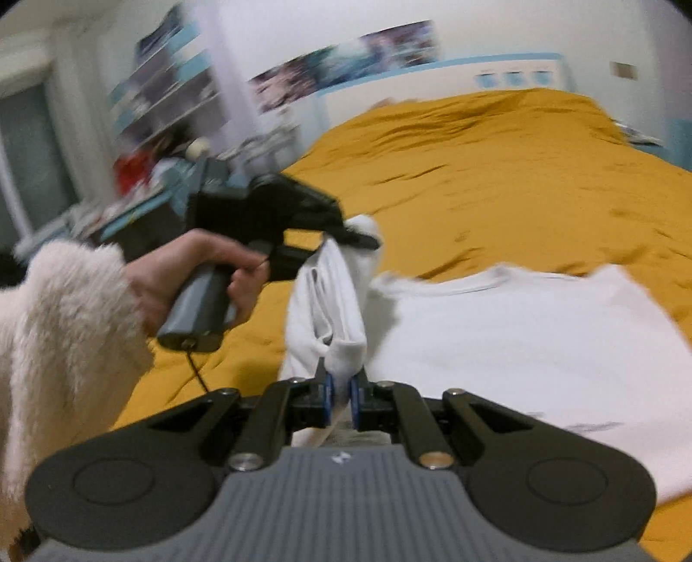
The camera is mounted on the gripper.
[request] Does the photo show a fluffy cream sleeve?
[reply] Yes.
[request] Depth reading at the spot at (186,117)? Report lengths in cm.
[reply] 227
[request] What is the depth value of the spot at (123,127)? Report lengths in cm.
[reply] 241
